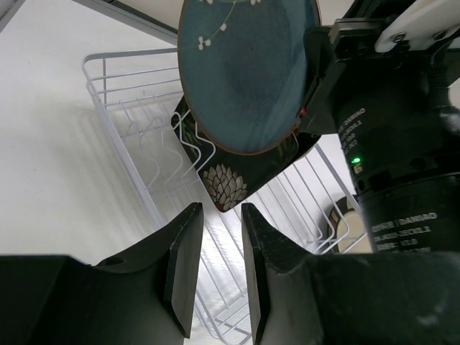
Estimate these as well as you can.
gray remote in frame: no
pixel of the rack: (126, 93)
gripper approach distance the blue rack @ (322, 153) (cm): not found
